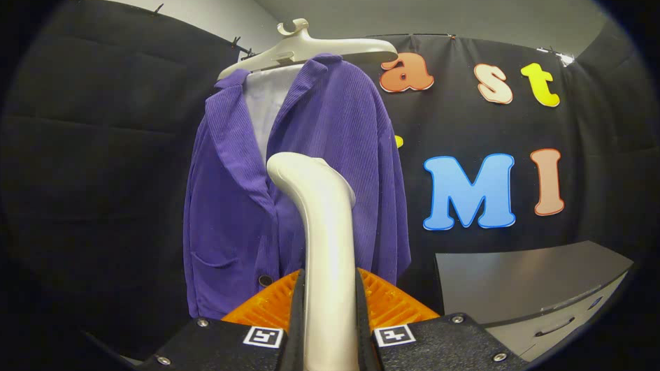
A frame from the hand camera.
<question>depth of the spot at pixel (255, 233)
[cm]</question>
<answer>around 29.0 cm</answer>
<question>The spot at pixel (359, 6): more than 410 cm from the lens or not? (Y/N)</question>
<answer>N</answer>
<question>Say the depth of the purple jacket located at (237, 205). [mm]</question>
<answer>around 303 mm</answer>
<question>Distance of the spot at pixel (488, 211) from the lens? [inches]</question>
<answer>around 25.8 in</answer>
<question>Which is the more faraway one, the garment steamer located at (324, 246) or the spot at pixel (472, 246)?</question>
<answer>the spot at pixel (472, 246)</answer>
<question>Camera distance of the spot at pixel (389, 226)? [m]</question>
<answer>around 0.269 m</answer>
